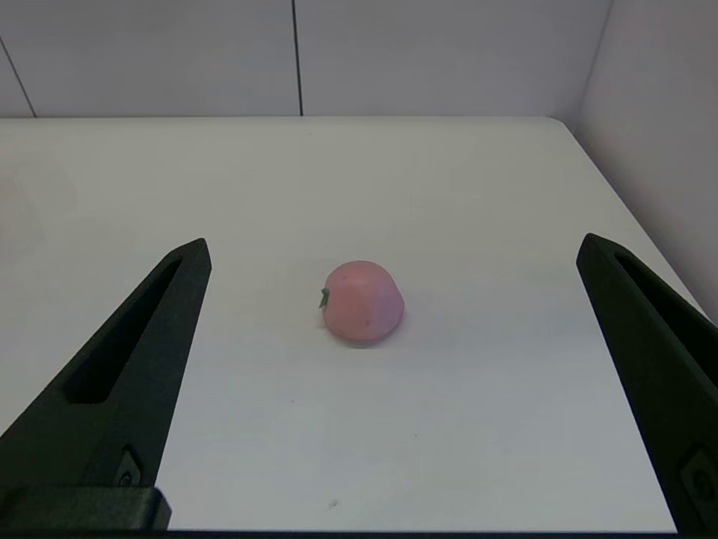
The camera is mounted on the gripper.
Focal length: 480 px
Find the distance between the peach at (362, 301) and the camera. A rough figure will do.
0.34 m
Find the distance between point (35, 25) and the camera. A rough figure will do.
0.63 m
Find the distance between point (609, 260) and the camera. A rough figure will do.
0.11 m
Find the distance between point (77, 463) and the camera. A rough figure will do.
0.07 m
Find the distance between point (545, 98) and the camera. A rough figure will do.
0.69 m
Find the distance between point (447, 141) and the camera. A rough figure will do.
0.64 m
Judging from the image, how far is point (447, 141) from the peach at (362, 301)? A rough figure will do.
0.38 m
